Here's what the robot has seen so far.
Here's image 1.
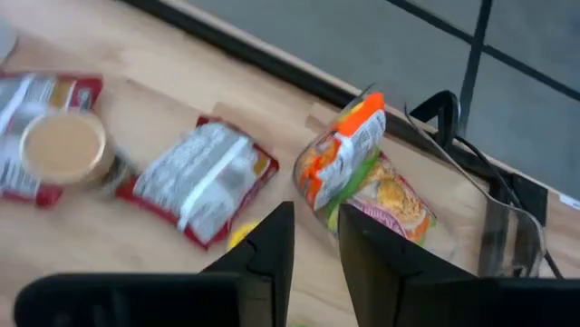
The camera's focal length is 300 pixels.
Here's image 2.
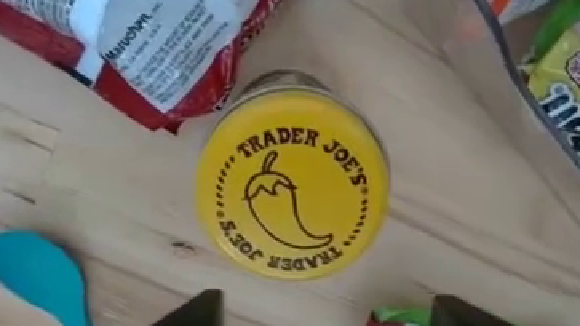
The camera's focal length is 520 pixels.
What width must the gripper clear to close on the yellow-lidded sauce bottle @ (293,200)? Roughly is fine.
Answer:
2 in or so.
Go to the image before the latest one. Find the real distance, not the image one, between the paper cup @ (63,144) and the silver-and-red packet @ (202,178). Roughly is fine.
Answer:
About 5 in, straight-line.
